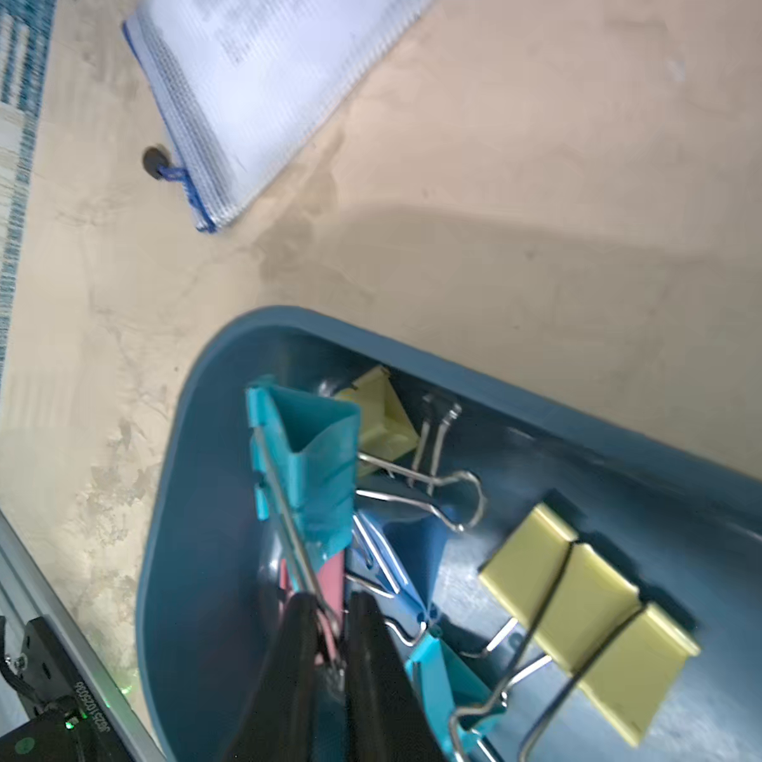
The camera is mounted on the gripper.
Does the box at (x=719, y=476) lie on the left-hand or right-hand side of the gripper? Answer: right
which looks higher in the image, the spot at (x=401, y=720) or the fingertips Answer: the fingertips
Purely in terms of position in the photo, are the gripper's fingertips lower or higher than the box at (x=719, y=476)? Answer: lower
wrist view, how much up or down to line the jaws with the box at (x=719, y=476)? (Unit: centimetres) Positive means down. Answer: -4.2
